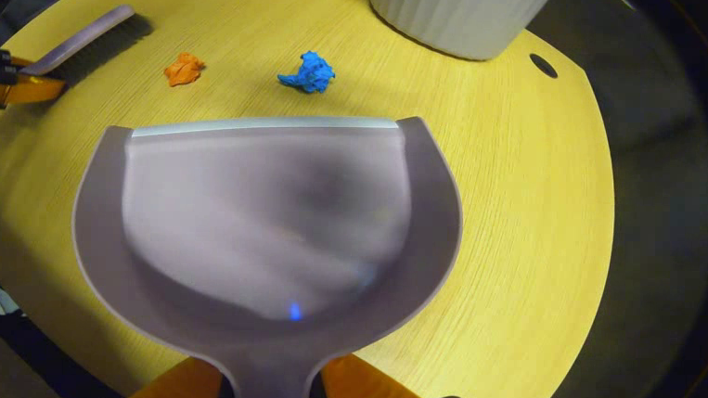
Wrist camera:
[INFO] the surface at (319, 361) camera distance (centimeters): 10.7
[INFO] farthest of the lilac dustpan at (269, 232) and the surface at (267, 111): surface at (267, 111)
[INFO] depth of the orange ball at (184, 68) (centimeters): 21.4
